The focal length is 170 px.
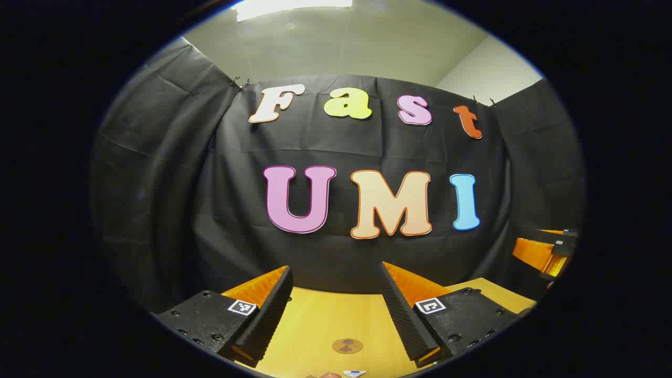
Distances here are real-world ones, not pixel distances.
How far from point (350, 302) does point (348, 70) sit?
170.8 centimetres

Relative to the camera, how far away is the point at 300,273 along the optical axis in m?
0.62

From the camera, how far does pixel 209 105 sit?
687 mm

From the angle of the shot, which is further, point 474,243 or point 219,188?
point 219,188

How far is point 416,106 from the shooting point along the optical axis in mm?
771

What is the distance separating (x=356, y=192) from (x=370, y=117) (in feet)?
1.47

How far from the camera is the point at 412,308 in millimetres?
67

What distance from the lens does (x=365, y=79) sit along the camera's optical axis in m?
0.86

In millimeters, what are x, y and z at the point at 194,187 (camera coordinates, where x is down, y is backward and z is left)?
(-23, -624, 712)

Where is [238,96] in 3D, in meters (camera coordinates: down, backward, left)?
(-0.779, -0.879, 0.705)

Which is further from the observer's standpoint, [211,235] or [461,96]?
[461,96]

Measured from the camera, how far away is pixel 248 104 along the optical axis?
0.85 metres

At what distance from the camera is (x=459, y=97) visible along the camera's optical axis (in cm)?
75.3

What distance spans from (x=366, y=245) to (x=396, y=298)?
0.57 meters

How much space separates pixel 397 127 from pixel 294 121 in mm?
525

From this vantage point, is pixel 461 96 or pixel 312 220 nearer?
pixel 312 220

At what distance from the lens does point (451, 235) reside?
22.35 inches

